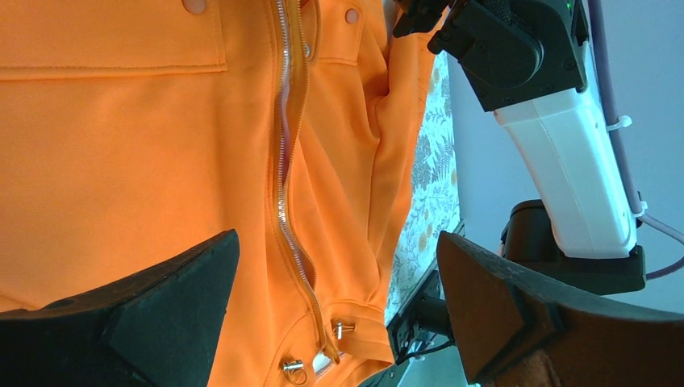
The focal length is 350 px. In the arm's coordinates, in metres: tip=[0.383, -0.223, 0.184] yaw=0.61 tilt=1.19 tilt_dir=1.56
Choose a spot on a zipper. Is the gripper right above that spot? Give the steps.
Zipper: at (300, 254)
Where the gripper would land: (149, 221)
Error right in the picture ≈ 0.146 m
Error up in the picture ≈ -0.043 m
Picture right, in the arm's axes = (cos(yaw), sin(yaw)) = (cos(0.61), sin(0.61)) = (0.820, 0.573)
Picture up, in the arm's axes = (-sin(yaw), cos(yaw)) = (-0.573, 0.820)
Move = error right · picture right + error up · picture up = 0.146 · (0.820, 0.573) + (-0.043) · (-0.573, 0.820) = (0.144, 0.048) m
New position = tip + move = (0.383, -0.223) + (0.144, 0.048) = (0.527, -0.175) m
Length of the move = √(0.144² + 0.048²) = 0.152 m
Lined up (within 0.02 m)? 0.152 ≥ 0.02, so no
